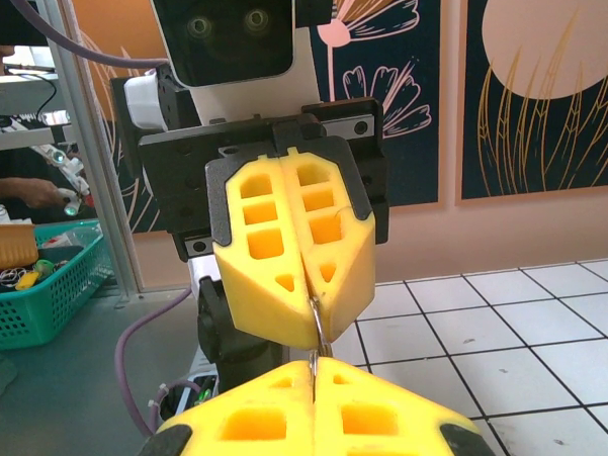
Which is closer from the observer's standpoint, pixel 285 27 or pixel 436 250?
pixel 285 27

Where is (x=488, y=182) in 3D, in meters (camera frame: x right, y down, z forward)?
(0.330, -0.081, 0.714)

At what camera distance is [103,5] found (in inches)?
24.13

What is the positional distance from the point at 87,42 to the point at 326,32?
0.376 meters

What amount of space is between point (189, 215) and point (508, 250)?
2.366 ft

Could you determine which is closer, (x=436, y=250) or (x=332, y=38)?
(x=332, y=38)

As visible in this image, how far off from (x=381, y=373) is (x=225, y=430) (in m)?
0.442

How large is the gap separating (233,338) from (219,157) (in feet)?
0.858

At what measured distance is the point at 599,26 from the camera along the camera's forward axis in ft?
2.101

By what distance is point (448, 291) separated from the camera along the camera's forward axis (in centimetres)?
63.4

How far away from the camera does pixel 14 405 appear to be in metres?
0.479

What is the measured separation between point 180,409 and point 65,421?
13.3 cm

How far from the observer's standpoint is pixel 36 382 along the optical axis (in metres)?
0.517

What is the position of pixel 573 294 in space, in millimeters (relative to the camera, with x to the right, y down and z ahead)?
(403, 100, 591)

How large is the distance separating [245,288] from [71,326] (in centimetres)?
66.2

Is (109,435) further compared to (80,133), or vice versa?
(80,133)

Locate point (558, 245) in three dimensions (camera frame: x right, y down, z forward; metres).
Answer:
(0.481, 0.032, 0.747)

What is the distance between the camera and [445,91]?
0.663 meters

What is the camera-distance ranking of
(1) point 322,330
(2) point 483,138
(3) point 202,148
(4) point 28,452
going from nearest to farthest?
(1) point 322,330 < (3) point 202,148 < (4) point 28,452 < (2) point 483,138

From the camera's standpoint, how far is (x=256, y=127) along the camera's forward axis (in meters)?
0.158

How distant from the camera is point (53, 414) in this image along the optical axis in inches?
18.11

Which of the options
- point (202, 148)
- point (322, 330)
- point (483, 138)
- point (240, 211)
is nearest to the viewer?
point (322, 330)

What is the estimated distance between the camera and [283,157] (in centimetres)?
14.5
